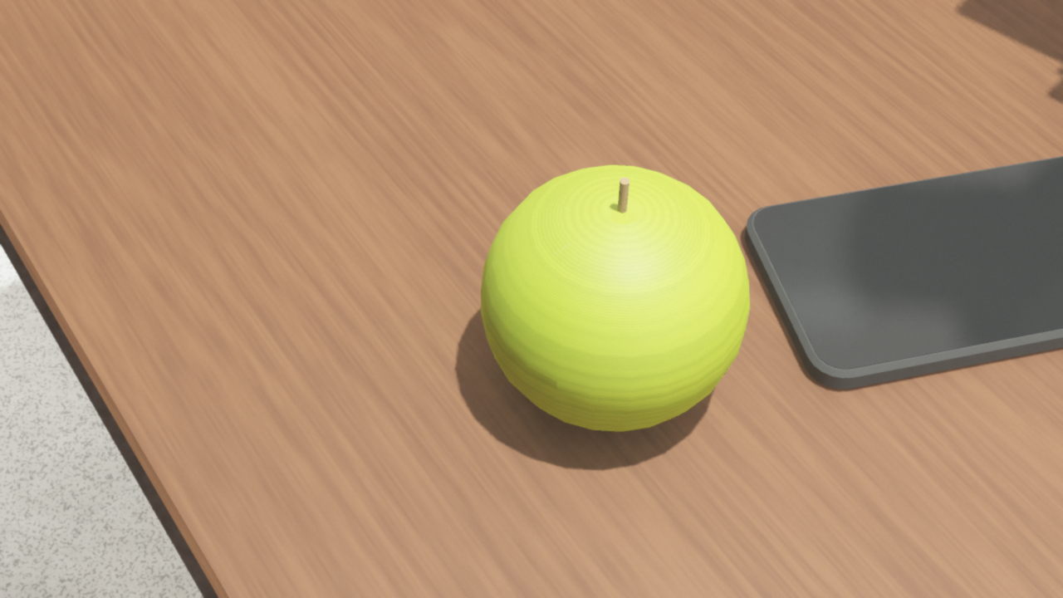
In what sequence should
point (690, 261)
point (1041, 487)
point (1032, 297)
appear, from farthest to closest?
point (1032, 297) → point (1041, 487) → point (690, 261)

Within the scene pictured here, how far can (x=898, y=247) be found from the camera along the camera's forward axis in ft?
1.490

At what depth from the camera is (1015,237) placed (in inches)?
18.03

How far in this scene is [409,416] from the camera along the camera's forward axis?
1.372 ft

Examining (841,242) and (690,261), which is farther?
(841,242)

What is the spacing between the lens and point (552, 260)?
375 millimetres

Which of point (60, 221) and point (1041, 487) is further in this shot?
point (60, 221)

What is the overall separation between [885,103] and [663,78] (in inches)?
3.02

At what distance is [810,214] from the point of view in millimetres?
463

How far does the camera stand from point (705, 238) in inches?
14.99

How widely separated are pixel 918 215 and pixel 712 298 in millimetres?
118

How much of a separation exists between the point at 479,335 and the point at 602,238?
7.7cm

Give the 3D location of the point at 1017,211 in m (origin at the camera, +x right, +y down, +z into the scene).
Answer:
(0.152, -0.027, 0.465)

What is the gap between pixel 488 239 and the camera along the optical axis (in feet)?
1.525

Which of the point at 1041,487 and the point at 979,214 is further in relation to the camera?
the point at 979,214

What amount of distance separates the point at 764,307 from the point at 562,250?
0.097 metres

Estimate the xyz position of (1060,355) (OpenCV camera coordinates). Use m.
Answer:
(0.156, 0.016, 0.437)

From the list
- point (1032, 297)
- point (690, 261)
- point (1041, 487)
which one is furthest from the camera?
point (1032, 297)

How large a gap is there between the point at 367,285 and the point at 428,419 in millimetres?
55

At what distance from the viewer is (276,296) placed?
44.7 cm

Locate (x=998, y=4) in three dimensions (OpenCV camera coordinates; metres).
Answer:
(0.173, -0.109, 0.550)

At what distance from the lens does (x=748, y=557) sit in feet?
1.277

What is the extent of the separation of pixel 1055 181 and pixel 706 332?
16.4cm
